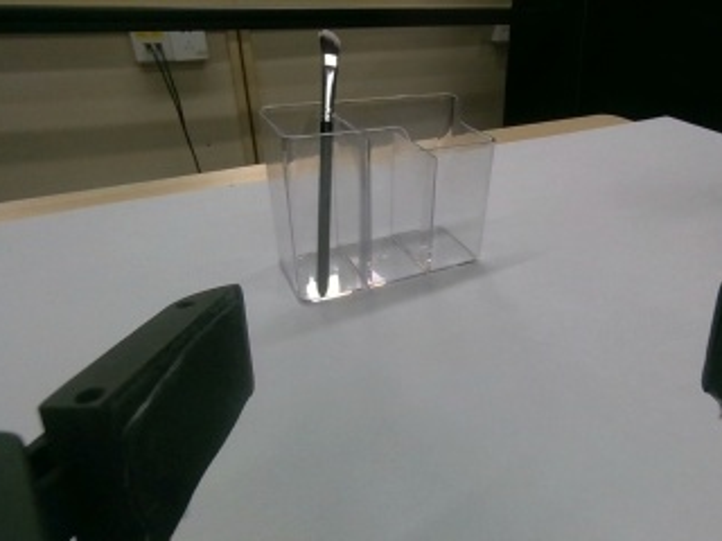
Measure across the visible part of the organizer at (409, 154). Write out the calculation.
Actual span ≈ 11.5 cm
Edges: (375, 100), (390, 282)
Span in the image = √((390 - 375)² + (282 - 100)²) = 183 px
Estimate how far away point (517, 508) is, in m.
0.190
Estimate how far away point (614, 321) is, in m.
0.293
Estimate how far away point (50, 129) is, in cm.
119.8
